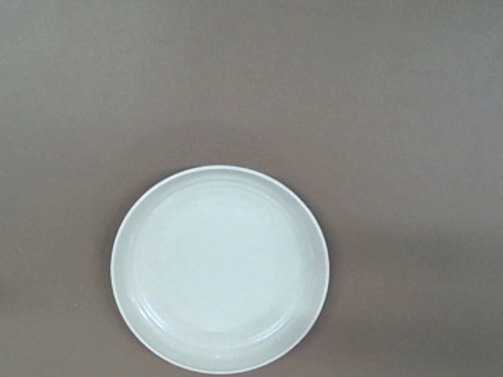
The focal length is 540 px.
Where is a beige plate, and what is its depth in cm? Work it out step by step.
Position in the image: (219, 268)
Endpoints: (144, 194), (295, 345)
Apparent size = sqrt((295 - 144)^2 + (345 - 194)^2) = 214 px
True size ≈ 20.0 cm
Distance = focal length * true size / apparent size = 540 * 20.0 / 214 = 50.5 cm
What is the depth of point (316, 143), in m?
0.478
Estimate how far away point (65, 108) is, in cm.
47.3
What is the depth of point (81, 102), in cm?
47.1
